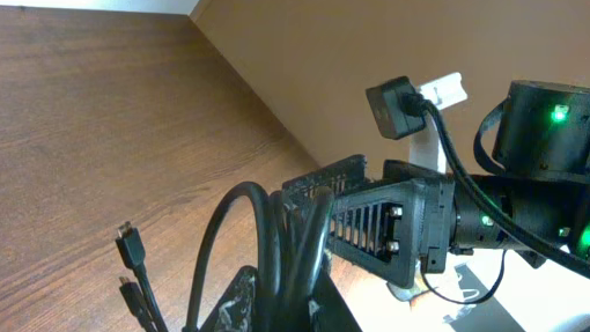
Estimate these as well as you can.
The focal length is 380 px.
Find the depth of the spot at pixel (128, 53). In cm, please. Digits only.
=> 71.2
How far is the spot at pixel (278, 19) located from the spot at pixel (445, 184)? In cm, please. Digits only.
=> 76.9
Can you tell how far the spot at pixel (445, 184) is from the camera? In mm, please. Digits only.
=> 226
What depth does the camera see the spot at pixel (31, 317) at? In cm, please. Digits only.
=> 36.7
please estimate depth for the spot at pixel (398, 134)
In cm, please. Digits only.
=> 26.9
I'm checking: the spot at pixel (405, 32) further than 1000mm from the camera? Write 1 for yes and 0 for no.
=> 0
